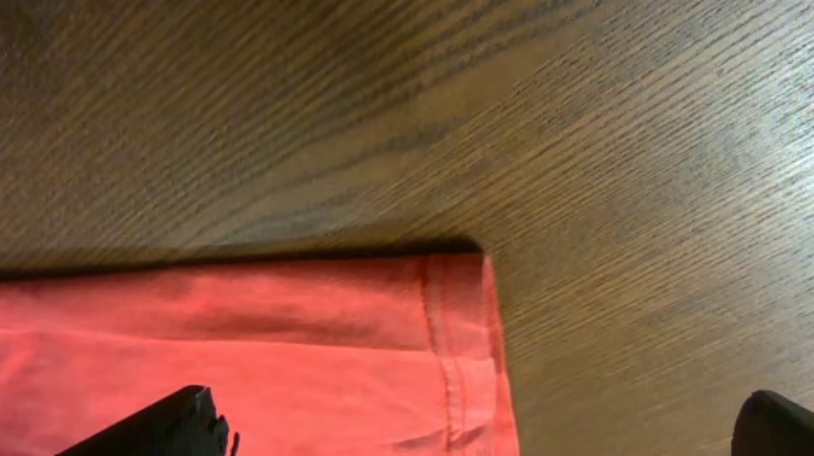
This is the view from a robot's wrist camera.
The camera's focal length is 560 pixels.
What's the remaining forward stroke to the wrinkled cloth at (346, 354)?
8.7 cm
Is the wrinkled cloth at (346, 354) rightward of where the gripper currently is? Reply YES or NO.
NO
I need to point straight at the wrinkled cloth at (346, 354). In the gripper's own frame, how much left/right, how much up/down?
left by 4.7 cm and down by 5.7 cm
